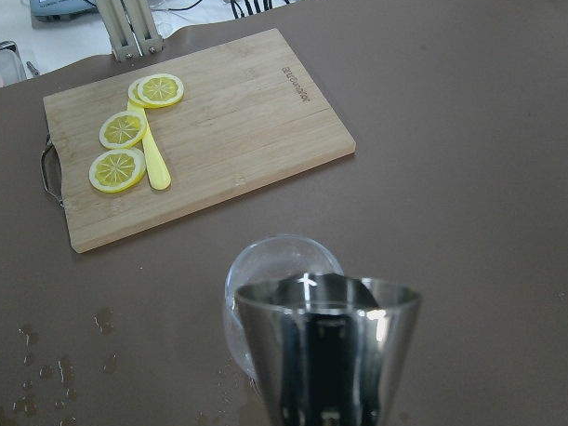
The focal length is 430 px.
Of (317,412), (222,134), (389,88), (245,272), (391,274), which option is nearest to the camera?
(317,412)

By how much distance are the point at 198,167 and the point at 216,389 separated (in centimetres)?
23.7

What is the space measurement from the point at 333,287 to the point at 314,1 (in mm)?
566

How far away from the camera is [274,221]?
469mm

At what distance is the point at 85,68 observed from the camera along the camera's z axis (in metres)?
0.60

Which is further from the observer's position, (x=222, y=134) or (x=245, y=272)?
(x=222, y=134)

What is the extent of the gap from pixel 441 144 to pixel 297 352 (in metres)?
0.42

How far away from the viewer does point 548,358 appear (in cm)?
38.6

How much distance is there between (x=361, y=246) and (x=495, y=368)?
16.3 centimetres

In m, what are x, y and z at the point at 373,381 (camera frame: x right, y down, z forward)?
(0.036, 0.068, 0.175)

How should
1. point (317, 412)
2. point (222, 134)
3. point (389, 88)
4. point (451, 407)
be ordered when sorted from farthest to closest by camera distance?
point (389, 88)
point (222, 134)
point (451, 407)
point (317, 412)

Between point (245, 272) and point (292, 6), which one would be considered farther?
point (292, 6)

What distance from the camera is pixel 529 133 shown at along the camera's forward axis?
52.2 cm

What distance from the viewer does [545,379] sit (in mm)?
376

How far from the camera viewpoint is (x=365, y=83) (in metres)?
0.58

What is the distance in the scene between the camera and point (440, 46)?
0.61m

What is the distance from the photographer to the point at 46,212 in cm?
48.5

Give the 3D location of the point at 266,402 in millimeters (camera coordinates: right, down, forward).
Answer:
(-8, 83, 190)

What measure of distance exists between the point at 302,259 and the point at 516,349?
271mm

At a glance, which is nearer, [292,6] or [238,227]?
[238,227]

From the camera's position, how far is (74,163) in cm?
49.8

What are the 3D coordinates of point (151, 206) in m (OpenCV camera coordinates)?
(-0.142, -0.008, 0.465)

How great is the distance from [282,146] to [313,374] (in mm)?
367
